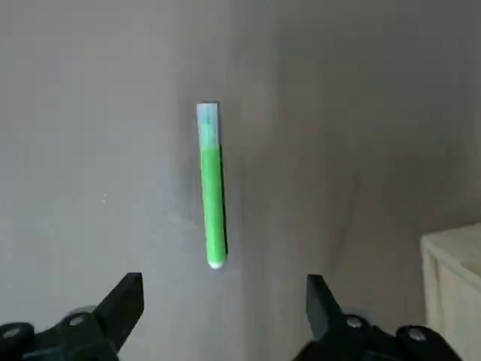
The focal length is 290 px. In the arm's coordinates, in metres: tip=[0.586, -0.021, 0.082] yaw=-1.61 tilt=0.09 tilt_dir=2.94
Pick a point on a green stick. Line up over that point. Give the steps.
Green stick: pixel (207, 110)
Spot straight below the gripper: (235, 222)
Error right in the image ≈ -0.019 m
Error up in the image ≈ 0.090 m
Image right, in the arm's axes = (cos(yaw), sin(yaw)) = (cos(-1.61), sin(-1.61)) = (-0.039, -0.999)
Image up, in the arm's axes = (-sin(yaw), cos(yaw)) = (0.999, -0.039)
Move = error right × image right + error up × image up = -0.019 × (-0.039, -0.999) + 0.090 × (0.999, -0.039) = (0.091, 0.015) m
Goal = tip + move = (0.586, -0.021) + (0.091, 0.015) = (0.677, -0.006) m
Distance to move = √(0.091² + 0.015²) = 0.092 m
Lined up before moving (within 0.02 m)? 0.092 ≥ 0.02, so no
